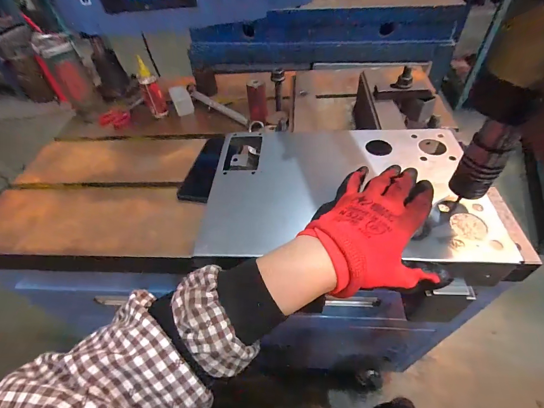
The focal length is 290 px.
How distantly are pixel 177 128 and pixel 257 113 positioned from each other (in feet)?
0.713

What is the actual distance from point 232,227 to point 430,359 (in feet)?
3.293

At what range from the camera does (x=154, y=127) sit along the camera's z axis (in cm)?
68.0

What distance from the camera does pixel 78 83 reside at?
2.212ft

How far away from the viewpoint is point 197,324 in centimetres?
20.0

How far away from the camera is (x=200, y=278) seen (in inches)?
9.06

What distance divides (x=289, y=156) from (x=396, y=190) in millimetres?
146

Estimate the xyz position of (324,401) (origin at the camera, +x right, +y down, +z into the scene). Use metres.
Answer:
(0.167, 0.627, 0.907)

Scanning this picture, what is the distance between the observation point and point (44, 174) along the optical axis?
0.600 metres

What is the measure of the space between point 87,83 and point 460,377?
1.379m

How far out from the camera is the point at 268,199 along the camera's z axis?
332 millimetres

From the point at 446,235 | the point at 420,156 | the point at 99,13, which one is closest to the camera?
the point at 446,235

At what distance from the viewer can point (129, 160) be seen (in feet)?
2.002

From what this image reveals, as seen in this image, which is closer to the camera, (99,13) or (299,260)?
(299,260)

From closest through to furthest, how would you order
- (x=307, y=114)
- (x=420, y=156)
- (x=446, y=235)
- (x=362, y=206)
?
(x=362, y=206), (x=446, y=235), (x=420, y=156), (x=307, y=114)

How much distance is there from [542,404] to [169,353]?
1257 mm

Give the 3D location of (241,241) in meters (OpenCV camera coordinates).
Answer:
(-0.032, 0.039, 0.301)

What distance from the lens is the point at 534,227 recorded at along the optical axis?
1.223m

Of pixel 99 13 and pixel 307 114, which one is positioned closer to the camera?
pixel 307 114

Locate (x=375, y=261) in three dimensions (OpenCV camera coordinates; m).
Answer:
(0.083, 0.047, 0.230)

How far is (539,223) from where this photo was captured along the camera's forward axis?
1.207 metres

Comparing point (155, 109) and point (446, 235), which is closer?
point (446, 235)
